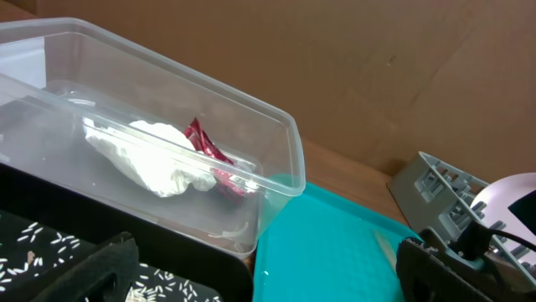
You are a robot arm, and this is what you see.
(1) Where along the depth axis is the red wrapper at x=233, y=192, counting from the camera?
Solution: Approximately 0.252 m.
(2) Looking at the image, does the red wrapper at x=233, y=192 sit to the right of the end effector? Return a boolean.
Solution: False
